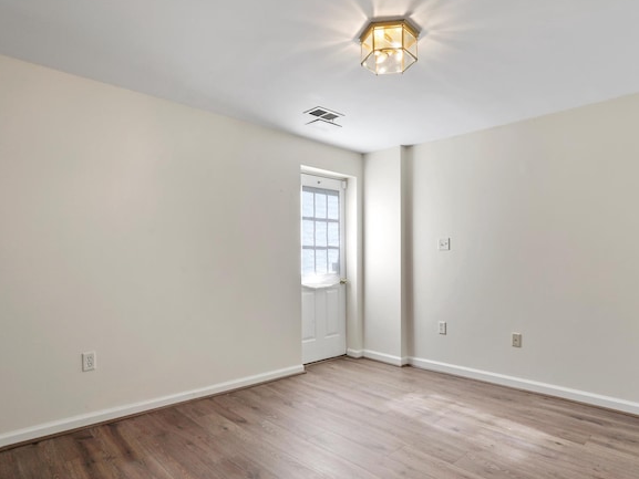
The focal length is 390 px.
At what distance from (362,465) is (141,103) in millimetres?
2808

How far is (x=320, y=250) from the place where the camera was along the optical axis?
4250 mm

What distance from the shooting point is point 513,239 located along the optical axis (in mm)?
3332

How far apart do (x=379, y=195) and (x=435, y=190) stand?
0.64 meters

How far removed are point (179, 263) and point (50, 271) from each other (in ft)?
2.68

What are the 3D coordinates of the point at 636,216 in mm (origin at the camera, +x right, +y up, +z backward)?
(2251, 165, -2702)

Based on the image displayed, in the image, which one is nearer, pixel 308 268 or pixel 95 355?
pixel 95 355

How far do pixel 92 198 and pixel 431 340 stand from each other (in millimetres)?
3183

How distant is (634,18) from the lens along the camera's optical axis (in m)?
1.87

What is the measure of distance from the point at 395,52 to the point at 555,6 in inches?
29.4

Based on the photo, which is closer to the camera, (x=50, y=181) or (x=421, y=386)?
(x=50, y=181)

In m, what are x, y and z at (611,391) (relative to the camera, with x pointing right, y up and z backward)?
(2.15, -1.12, -2.77)

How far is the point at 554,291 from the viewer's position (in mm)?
3083

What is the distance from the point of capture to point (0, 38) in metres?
2.19

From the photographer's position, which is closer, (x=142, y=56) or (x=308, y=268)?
(x=142, y=56)

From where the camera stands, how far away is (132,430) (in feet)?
8.29

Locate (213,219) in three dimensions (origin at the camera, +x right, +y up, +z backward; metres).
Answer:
(-0.86, 0.16, -3.23)

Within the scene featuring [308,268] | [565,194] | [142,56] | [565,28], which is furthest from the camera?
[308,268]

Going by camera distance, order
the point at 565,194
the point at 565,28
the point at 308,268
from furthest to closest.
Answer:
the point at 308,268
the point at 565,194
the point at 565,28

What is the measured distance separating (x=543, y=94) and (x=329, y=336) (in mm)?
3014

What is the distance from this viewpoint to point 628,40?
80.9 inches

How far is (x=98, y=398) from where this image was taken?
8.64 feet

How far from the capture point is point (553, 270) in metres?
3.10
